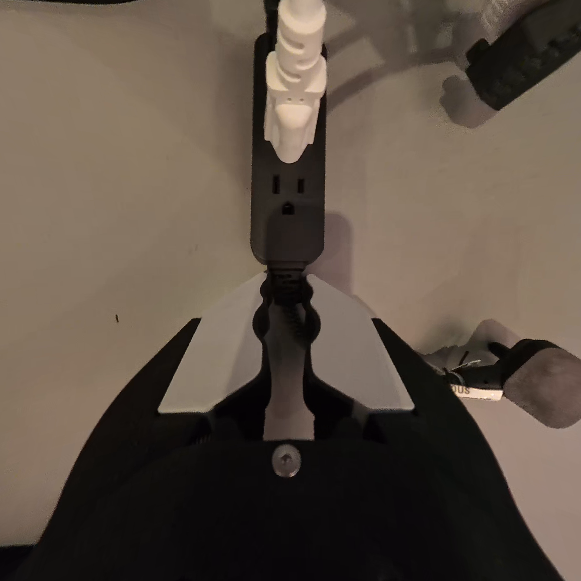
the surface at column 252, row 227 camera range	5 inches
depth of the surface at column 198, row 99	6 inches
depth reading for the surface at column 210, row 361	3 inches
